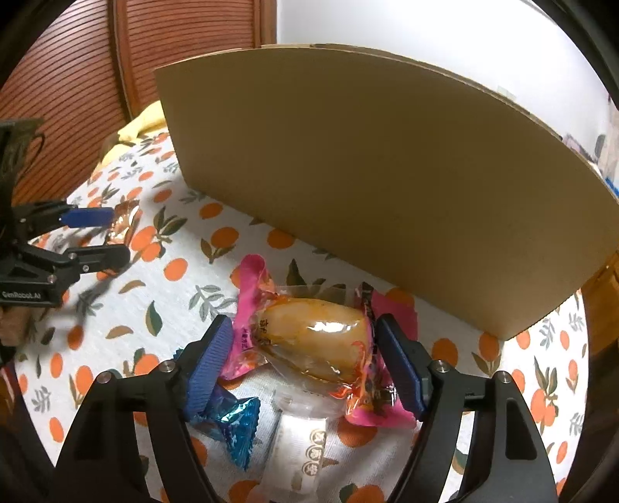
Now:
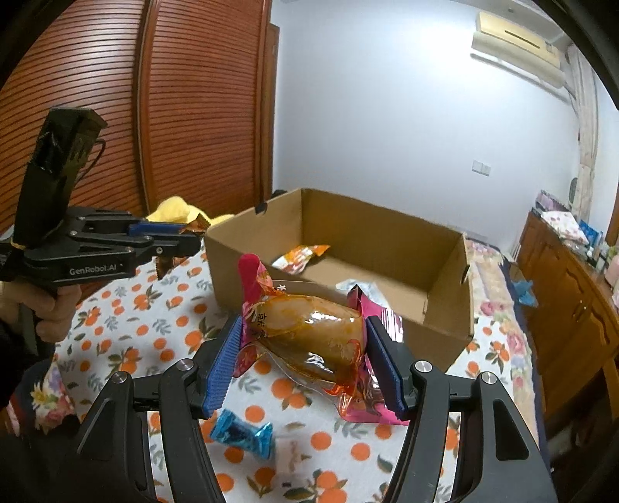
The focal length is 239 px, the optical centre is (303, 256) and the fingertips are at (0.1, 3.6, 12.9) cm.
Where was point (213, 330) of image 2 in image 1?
[174, 222]
